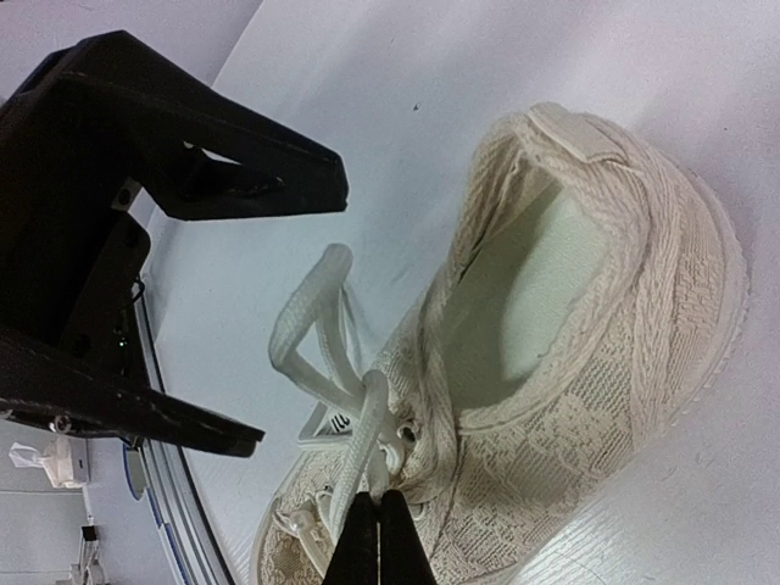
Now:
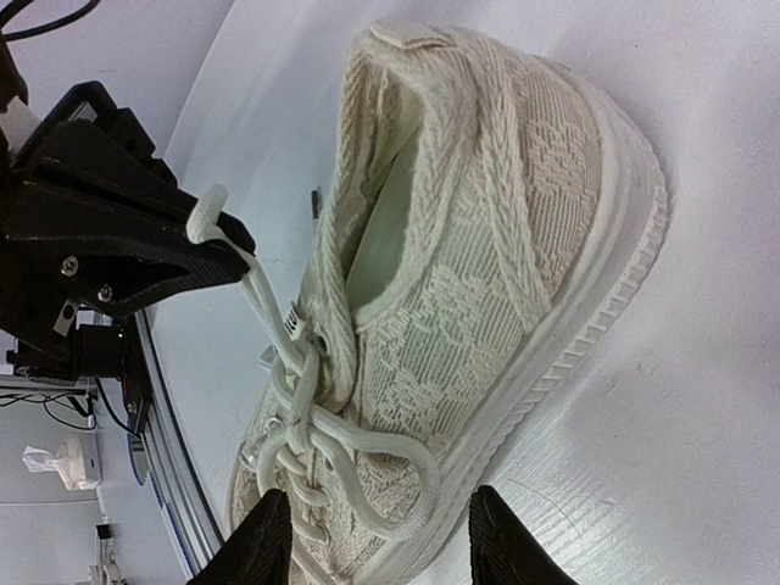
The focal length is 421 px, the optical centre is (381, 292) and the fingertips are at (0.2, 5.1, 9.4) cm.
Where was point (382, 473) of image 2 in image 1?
[460, 570]
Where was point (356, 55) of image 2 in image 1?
[500, 139]
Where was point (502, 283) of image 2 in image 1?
[628, 418]
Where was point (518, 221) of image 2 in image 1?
[657, 361]
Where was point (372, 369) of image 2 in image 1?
[472, 474]
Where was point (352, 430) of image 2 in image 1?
[436, 525]
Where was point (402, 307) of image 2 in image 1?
[519, 425]
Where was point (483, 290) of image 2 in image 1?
[608, 423]
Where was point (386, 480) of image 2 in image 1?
[463, 576]
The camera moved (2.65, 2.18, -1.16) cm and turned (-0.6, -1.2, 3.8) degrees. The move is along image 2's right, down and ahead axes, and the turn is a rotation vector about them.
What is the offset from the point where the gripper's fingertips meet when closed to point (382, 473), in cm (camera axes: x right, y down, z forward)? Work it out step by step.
Match in image 1: (460, 570)
Lens distortion: too large to triangulate
Depth ≈ 10.2 cm
Right of the camera ≈ 0.0 cm
Down from the camera ≈ 4.7 cm
From the fingertips = (right, down, depth) - fingertips = (0.0, 4.7, 10.2) - (0.2, 5.1, 9.4) = (-0.2, -0.4, 0.8) cm
Between the fingers? maybe
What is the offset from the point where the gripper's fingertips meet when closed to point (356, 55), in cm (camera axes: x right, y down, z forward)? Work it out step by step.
Match in image 1: (500, 139)
Lens distortion: large, but it has little effect on this depth
Without the rotation = (500, 139) rotated by (0.6, 1.2, -3.8) degrees = (499, 125)
Disparity in x = 499 - 356 = 143 px
Pixels from centre = 499 - 381 = 118 px
Depth = (focal length × move right - pixels from centre × move ahead) / disparity = (421 × 2.65 - 118 × (-1.16)) / 143 = (1115.65 - (-136.88)) / 143 = 1252.53 / 143 = 8.8 cm
Right of the camera ≈ -0.6 cm
Down from the camera ≈ -5.6 cm
From the fingertips = (right, down, depth) - fingertips = (-0.6, -5.6, 8.8) - (0.2, 5.1, 9.4) = (-0.8, -10.7, -0.6) cm
Between the fingers? no
